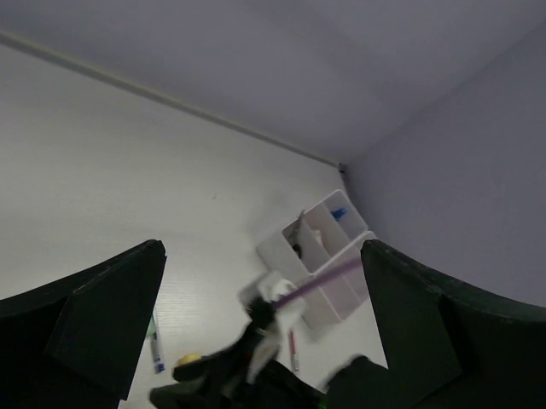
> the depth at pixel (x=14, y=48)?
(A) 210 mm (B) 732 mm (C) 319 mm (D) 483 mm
D
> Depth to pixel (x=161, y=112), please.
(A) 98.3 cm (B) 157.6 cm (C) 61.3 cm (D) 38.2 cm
C
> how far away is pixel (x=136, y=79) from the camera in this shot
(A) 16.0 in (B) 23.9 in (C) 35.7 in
B
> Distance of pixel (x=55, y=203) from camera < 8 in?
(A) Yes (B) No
B
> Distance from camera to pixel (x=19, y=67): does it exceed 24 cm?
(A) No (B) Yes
B
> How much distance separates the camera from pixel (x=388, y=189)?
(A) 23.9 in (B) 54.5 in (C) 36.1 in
C
